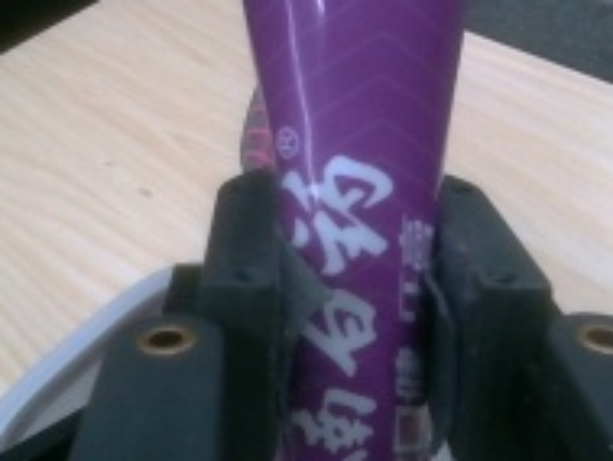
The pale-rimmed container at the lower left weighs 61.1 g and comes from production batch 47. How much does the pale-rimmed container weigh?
61.1 g
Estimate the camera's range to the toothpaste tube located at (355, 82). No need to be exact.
The toothpaste tube located at (355, 82) sits about 8 centimeters away.
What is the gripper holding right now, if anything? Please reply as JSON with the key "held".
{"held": "purple tube with white characters"}
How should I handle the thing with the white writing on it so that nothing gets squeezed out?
Grip it gently, without squeezing hard.
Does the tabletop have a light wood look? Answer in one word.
Yes
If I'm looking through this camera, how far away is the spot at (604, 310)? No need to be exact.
I'd say 28 centimeters.
